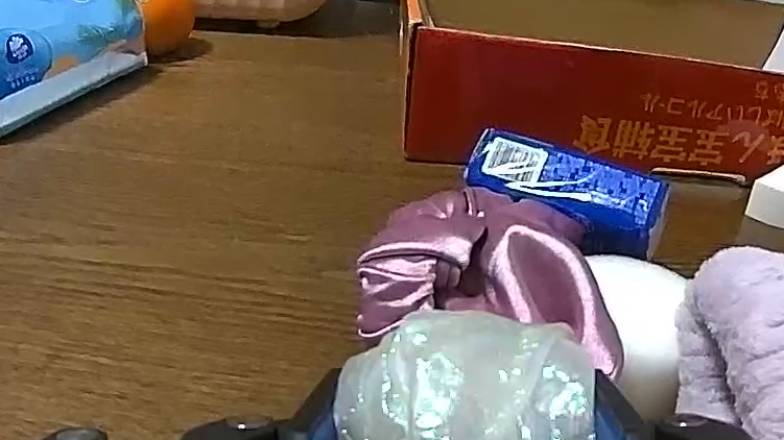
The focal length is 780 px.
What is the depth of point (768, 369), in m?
0.186
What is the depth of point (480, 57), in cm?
37.2
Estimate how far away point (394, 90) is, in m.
0.490
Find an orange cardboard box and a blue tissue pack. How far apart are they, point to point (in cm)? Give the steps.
Orange cardboard box: pixel (644, 76), depth ≈ 38.3 cm
Blue tissue pack: pixel (616, 203), depth ≈ 28.1 cm
Offset across the image ≈ 7.2 cm
Depth offset = 38.3 − 28.1 = 10.2 cm
Total distance = √(offset across the image² + depth offset²) = √(7.2² + 10.2²) = 12.5 cm
